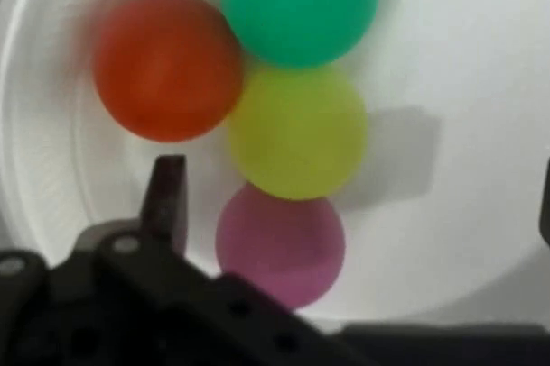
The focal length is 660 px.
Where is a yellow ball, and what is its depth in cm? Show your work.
Location: (298, 132)
Edges: (226, 131), (366, 134)
Size in pixels = sqrt((366 - 226)^2 + (134 - 131)^2) = 140 px
Actual size ≈ 3.7 cm
Distance = focal length * actual size / size in pixels = 660 * 3.7 / 140 = 17.4 cm
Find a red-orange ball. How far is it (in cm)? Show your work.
Location: (168, 66)
Edges: (101, 102), (229, 28)
Size in pixels = sqrt((229 - 101)^2 + (102 - 28)^2) = 148 px
Actual size ≈ 3.6 cm
Distance = focal length * actual size / size in pixels = 660 * 3.6 / 148 = 16.1 cm
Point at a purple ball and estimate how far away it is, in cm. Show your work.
Location: (280, 243)
Edges: (216, 235), (344, 261)
Size in pixels = sqrt((344 - 216)^2 + (261 - 235)^2) = 131 px
Actual size ≈ 3.8 cm
Distance = focal length * actual size / size in pixels = 660 * 3.8 / 131 = 19.1 cm
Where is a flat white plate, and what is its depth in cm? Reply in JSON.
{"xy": [511, 36], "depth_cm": 19.3}
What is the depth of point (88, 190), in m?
0.20
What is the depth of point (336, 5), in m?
0.16
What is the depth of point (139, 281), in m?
0.10
